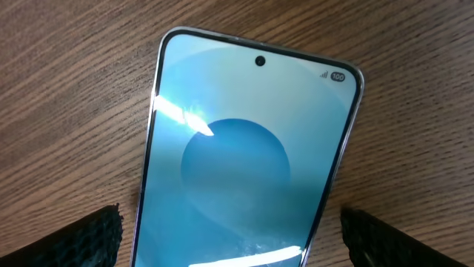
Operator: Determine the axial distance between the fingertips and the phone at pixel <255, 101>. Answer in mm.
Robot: Still 15 millimetres.
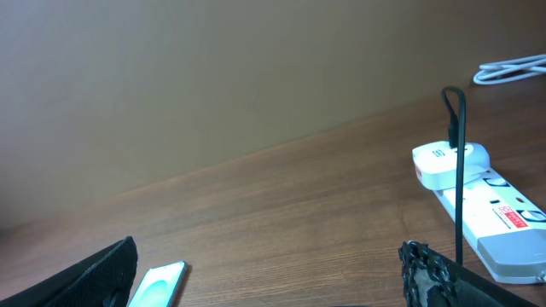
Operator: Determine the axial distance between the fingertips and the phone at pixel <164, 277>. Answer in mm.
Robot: Still 198 millimetres.
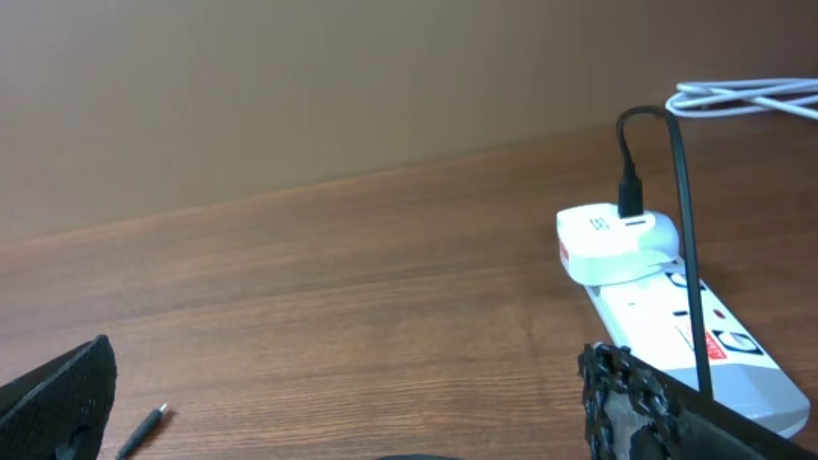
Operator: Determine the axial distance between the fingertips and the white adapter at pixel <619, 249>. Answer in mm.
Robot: Still 196 millimetres.
